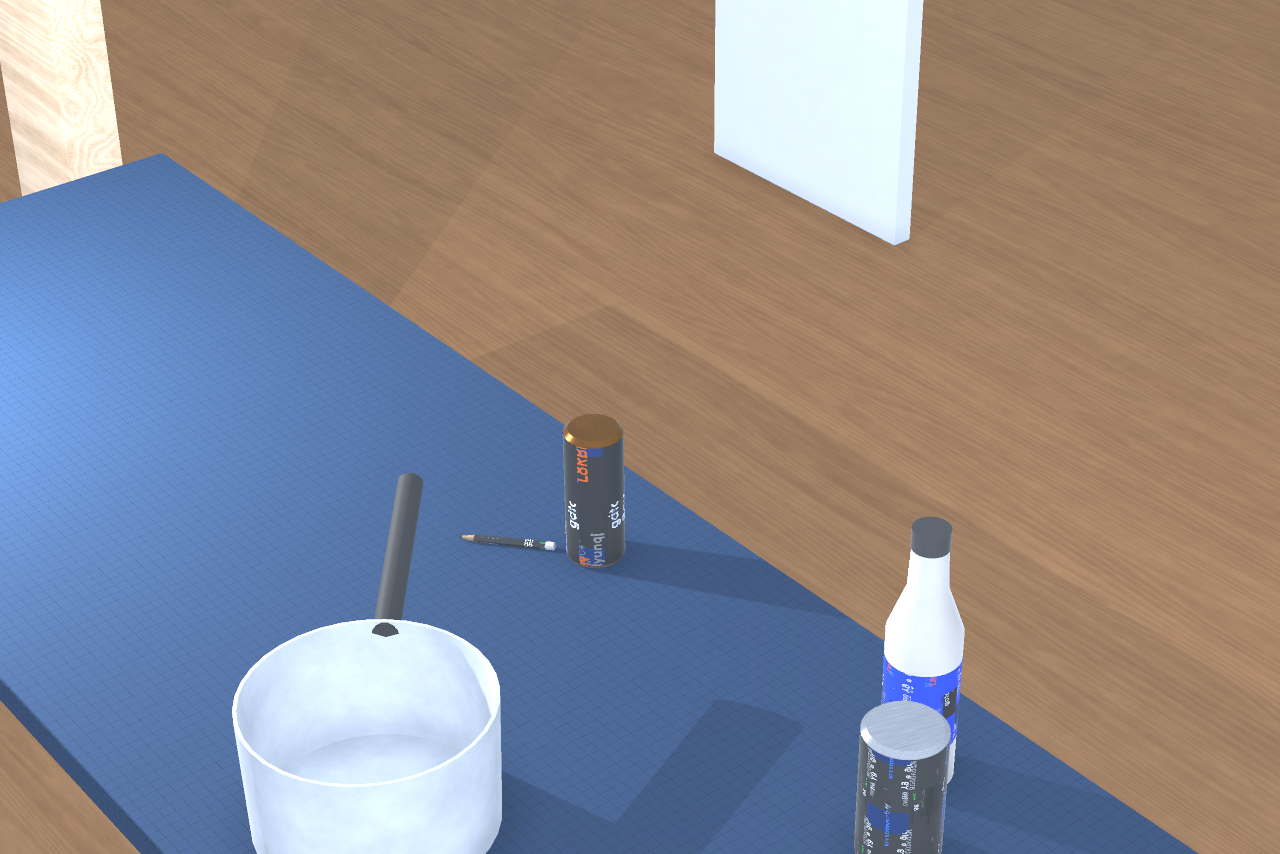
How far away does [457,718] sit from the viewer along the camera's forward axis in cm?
187.2

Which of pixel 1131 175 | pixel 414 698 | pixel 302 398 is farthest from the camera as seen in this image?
pixel 1131 175

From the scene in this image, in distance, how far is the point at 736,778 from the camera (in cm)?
186.2

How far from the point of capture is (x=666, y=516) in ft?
7.135

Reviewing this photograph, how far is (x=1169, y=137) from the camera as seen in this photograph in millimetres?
4748

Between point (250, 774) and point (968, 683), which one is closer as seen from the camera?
point (250, 774)

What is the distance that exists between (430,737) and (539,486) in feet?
1.251

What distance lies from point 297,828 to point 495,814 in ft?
0.519

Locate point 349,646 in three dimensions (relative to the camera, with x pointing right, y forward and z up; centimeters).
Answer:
(-22.9, 185.8, -17.3)

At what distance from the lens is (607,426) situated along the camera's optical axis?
2.055m

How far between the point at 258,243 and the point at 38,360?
31.9 cm

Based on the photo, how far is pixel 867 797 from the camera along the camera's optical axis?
1.737 metres

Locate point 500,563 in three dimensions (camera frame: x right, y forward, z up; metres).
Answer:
(-0.125, 2.114, -0.122)

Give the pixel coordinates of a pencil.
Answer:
[510,541]

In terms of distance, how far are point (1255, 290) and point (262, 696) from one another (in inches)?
110.10

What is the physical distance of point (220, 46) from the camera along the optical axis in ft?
17.013

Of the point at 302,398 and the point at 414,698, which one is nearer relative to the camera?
the point at 414,698

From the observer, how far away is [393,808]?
169.9cm
